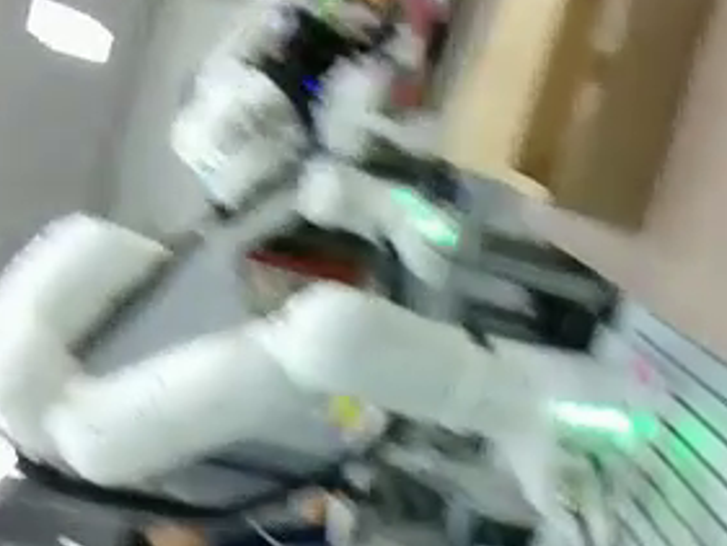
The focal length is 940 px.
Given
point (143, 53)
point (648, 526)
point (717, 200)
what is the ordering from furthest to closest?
1. point (143, 53)
2. point (648, 526)
3. point (717, 200)

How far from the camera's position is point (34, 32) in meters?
4.022

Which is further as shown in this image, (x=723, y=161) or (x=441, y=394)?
(x=441, y=394)

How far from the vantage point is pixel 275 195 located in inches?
46.11

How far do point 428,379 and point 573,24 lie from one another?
384 millimetres

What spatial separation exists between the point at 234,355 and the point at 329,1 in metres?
0.463

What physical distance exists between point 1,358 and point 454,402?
494 mm

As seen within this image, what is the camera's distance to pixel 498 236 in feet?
8.490

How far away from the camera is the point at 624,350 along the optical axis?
105.8cm

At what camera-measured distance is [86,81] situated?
193.71 inches

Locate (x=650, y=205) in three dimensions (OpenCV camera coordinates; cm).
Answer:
(23.3, -5.8, 74.6)

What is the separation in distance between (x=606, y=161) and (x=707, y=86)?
10.2cm

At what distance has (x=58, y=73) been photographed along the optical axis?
4.467m

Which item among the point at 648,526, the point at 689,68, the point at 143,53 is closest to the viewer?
the point at 689,68

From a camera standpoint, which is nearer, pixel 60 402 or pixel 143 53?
pixel 60 402

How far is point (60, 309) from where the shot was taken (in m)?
1.025

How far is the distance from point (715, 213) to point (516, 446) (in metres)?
0.449

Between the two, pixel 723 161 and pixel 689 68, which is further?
pixel 689 68

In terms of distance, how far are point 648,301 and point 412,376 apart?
314mm

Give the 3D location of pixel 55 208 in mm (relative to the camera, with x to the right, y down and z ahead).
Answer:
(-1672, -378, 4961)

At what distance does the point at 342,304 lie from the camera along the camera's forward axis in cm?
94.8

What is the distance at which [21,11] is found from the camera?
12.479 feet

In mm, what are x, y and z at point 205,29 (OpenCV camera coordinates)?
(-1009, -1551, 5828)
